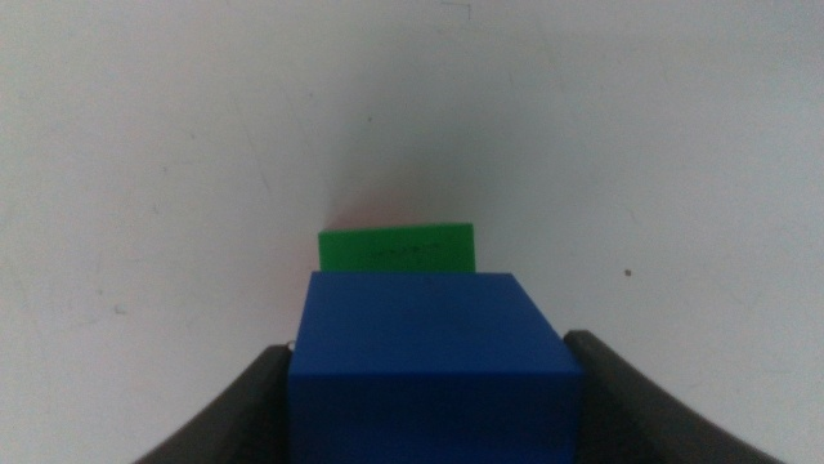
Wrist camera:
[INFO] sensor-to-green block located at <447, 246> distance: 0.196 m
